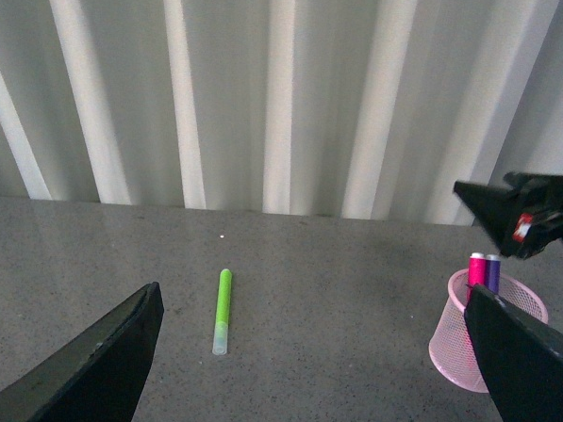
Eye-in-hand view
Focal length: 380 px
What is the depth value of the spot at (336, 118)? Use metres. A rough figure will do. Close to 0.62 m.
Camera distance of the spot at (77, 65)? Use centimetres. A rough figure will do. The depth is 55 cm.
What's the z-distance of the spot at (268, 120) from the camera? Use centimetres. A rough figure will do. 60 cm.
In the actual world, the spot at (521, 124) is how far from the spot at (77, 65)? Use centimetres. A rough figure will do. The distance is about 70 cm.
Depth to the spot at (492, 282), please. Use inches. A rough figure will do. Depth: 15 in.
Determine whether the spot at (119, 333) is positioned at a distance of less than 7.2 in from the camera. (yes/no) Yes.
